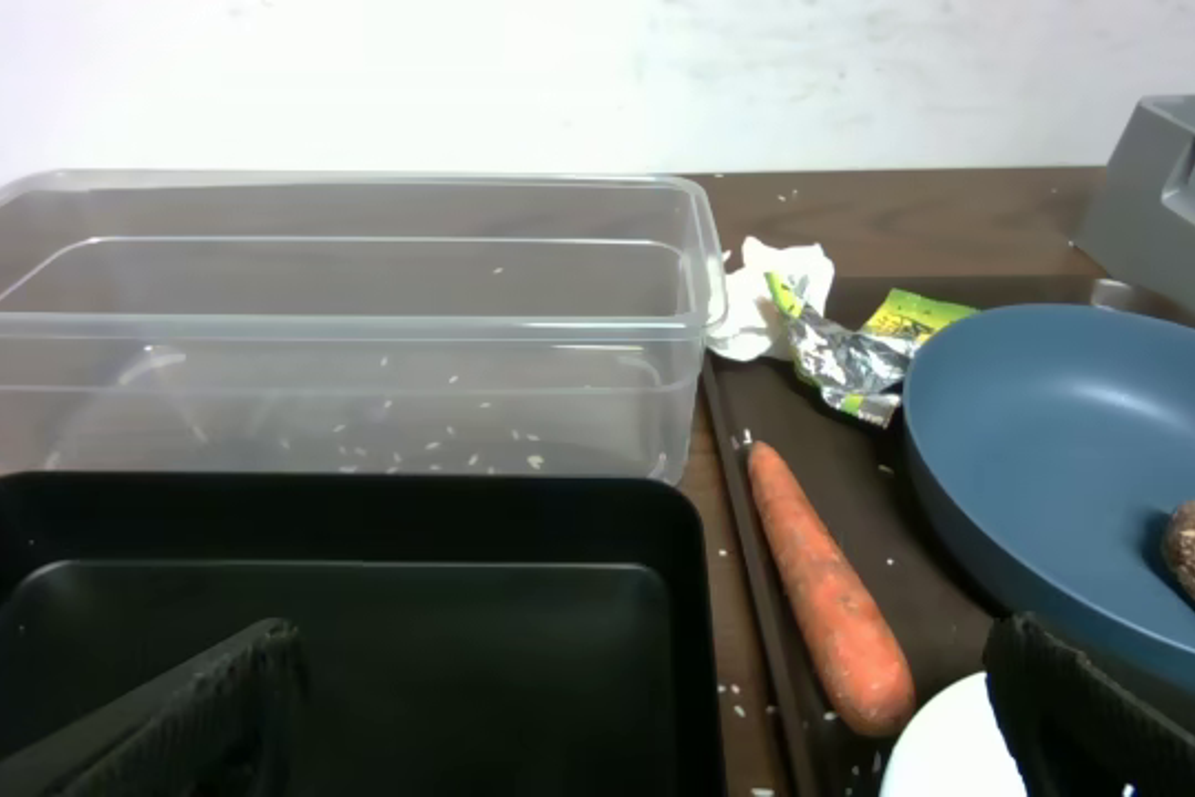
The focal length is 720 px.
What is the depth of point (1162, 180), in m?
0.45
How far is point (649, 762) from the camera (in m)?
0.23
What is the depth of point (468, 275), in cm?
37.6
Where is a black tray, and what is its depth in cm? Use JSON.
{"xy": [496, 598], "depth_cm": 27.2}
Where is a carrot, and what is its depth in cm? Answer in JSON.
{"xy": [859, 663], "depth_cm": 22.9}
